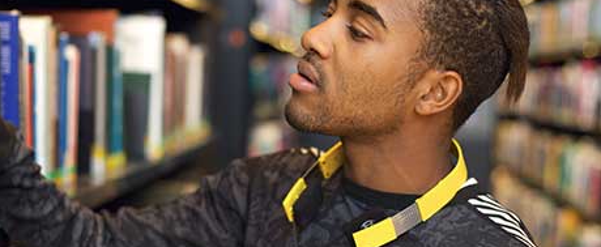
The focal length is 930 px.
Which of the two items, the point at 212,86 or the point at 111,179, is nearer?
the point at 111,179

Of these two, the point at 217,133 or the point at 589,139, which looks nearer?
the point at 217,133

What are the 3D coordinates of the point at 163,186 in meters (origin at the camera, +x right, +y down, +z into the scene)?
(-0.42, 0.19, 2.86)

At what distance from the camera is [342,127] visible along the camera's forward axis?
1.37m

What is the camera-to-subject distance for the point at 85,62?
1.75 meters

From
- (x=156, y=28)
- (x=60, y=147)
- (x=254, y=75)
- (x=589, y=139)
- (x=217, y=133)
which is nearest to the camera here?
(x=60, y=147)

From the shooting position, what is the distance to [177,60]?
252 centimetres

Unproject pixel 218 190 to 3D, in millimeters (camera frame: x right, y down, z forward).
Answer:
(-139, 114, 1590)

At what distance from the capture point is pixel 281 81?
5794mm

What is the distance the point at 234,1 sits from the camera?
10.4 ft

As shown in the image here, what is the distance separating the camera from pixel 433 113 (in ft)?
4.65

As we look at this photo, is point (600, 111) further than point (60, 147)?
Yes

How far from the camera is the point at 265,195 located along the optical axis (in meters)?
1.53

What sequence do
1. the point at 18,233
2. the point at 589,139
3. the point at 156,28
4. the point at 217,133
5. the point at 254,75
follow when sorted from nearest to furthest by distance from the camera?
the point at 18,233
the point at 156,28
the point at 217,133
the point at 254,75
the point at 589,139

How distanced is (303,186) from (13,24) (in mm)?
493

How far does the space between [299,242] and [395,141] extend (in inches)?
8.2

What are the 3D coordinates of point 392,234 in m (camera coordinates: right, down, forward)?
(0.13, 0.15, 1.30)

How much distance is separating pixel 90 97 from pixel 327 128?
62cm

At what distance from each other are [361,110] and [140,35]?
95 centimetres

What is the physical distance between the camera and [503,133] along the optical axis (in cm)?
716

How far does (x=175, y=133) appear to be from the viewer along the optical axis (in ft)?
8.29

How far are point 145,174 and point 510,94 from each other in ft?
2.89

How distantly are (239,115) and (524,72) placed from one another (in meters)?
1.75
